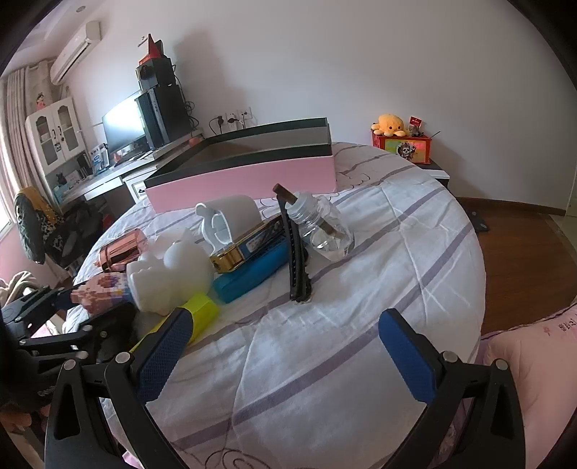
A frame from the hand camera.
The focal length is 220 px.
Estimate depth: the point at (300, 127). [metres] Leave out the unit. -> 0.405
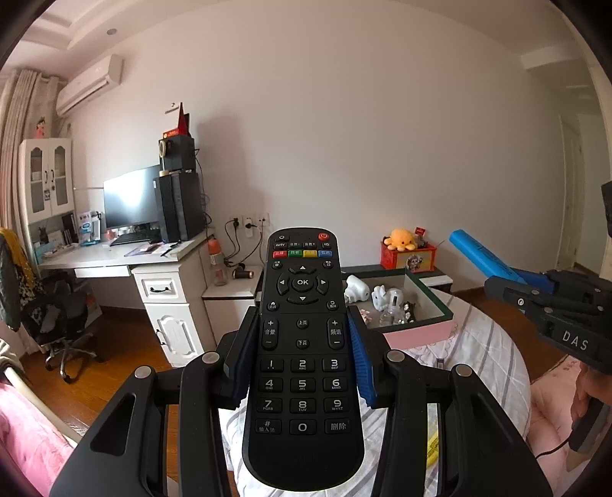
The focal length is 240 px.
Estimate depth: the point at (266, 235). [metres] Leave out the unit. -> 1.463
